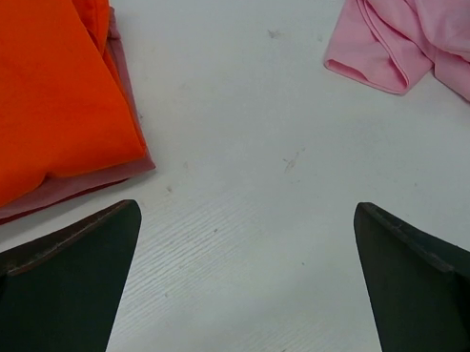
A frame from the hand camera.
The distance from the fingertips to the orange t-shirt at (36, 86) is 0.241m.
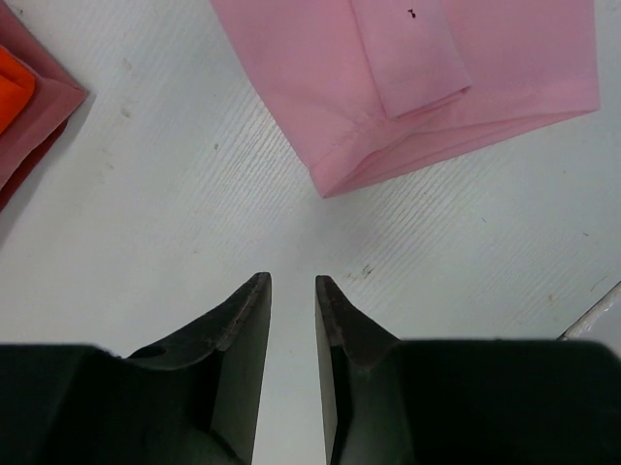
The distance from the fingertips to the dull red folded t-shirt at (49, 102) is 0.187m.
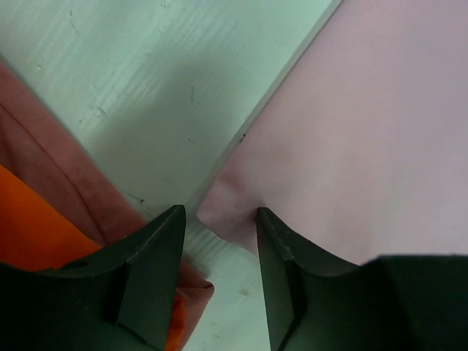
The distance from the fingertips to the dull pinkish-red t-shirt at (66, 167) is 0.075m.
